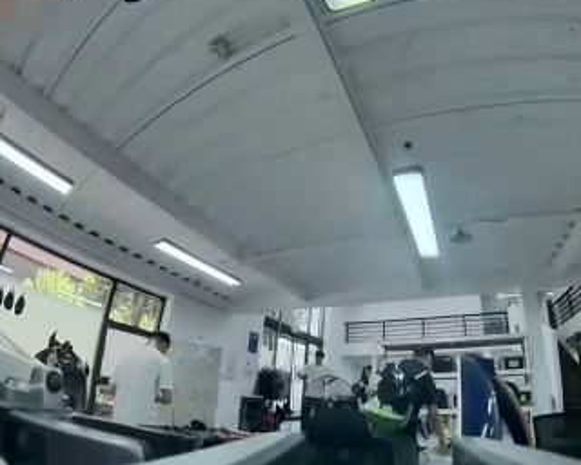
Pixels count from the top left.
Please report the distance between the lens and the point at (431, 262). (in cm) 300.5 cm.
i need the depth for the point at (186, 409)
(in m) 3.700 m.
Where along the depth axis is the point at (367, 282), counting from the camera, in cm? 368.7 cm.
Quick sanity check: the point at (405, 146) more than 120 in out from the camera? No.
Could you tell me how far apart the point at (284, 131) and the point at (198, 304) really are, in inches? 140.9 in.
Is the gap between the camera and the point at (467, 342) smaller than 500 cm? Yes.
